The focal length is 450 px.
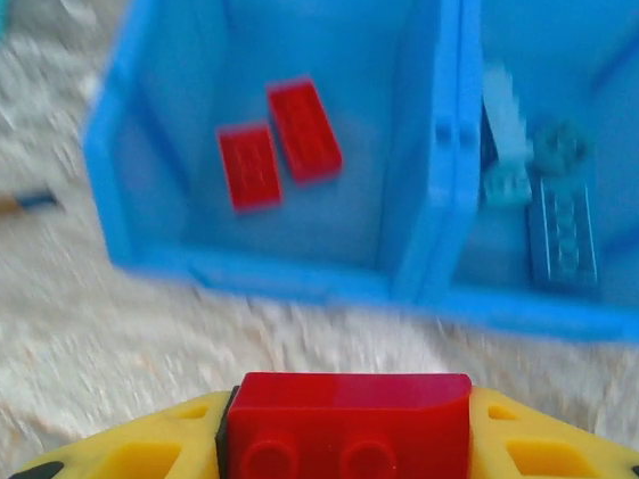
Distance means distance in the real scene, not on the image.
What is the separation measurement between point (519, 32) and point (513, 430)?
13.20 inches

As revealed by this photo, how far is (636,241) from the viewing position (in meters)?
0.26

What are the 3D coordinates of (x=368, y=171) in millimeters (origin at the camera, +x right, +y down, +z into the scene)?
(34, -46, 305)

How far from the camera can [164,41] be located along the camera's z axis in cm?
22.2

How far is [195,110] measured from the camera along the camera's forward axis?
28.0 cm

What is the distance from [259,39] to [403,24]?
0.349 feet

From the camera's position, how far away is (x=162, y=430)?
0.07 meters

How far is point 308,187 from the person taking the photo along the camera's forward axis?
0.30m

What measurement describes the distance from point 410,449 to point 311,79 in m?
0.30

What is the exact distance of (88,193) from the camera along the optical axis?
29.4 cm

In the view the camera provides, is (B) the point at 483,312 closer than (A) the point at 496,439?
No

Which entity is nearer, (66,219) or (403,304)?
(403,304)

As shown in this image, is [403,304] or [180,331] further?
[180,331]

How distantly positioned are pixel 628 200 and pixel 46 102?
15.43 inches

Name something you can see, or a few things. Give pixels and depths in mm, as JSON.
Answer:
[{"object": "blue bin", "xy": [310, 279], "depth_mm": 222}, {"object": "red brick", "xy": [349, 418], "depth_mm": 70}]

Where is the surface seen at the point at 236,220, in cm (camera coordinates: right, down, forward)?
(-5.3, -1.2, 28.9)

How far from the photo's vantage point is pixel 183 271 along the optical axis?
0.22m

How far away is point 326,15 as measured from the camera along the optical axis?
33.6cm
